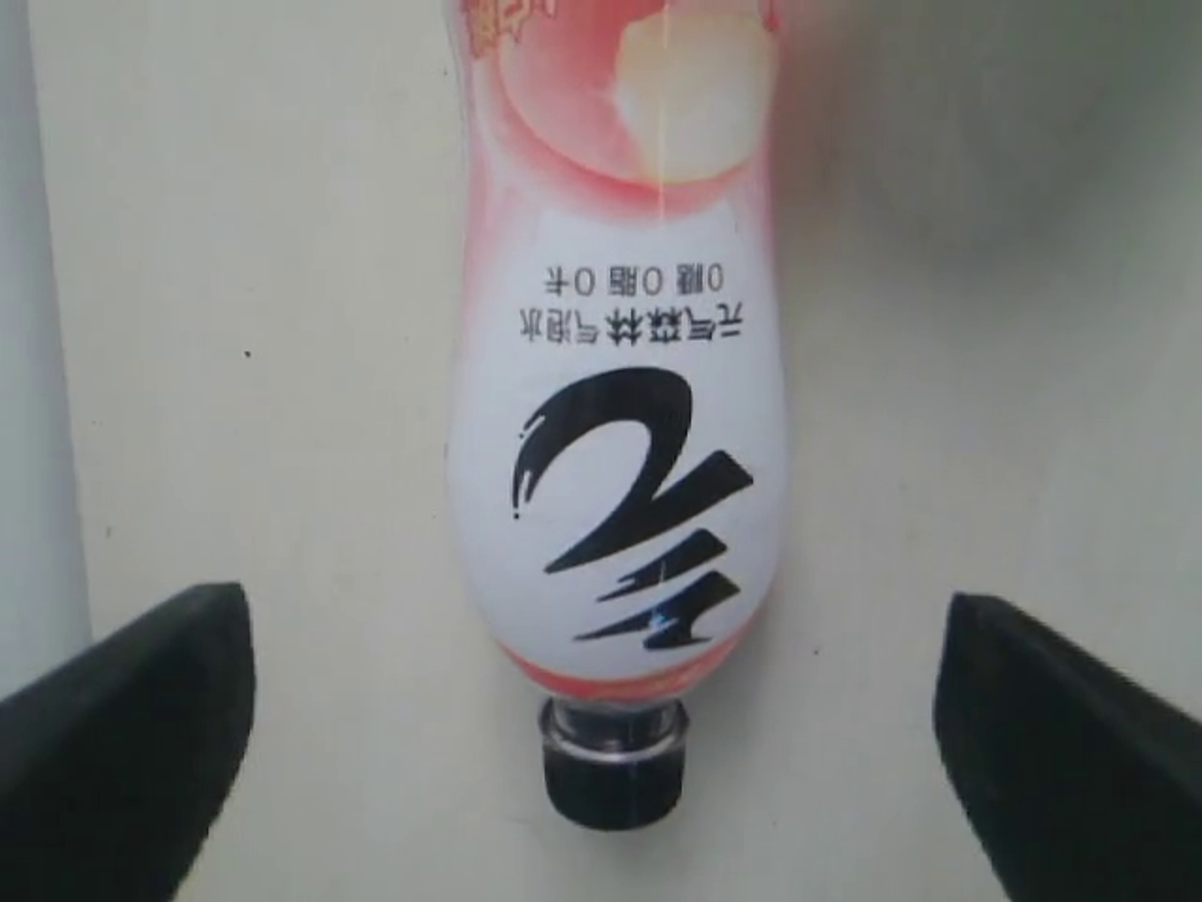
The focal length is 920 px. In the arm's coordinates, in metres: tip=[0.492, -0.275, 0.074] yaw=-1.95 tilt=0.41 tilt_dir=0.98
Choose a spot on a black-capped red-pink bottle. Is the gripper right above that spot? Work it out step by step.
Black-capped red-pink bottle: pixel (620, 453)
Spot straight below the gripper: (695, 546)
Error right in the image ≈ -0.012 m
Error up in the image ≈ 0.016 m
Image right, in the arm's axes = (cos(yaw), sin(yaw)) = (cos(-1.95), sin(-1.95)) = (-0.370, -0.929)
Image up, in the arm's axes = (-sin(yaw), cos(yaw)) = (0.929, -0.370)
Move = error right × image right + error up × image up = -0.012 × (-0.370, -0.929) + 0.016 × (0.929, -0.370) = (0.019, 0.005) m
Target = tip + move = (0.492, -0.275) + (0.019, 0.005) = (0.511, -0.270) m
Length of the move = √(0.019² + 0.005²) = 0.01965 m
Lined up (within 0.02 m)? 0.01965 < 0.02, so yes
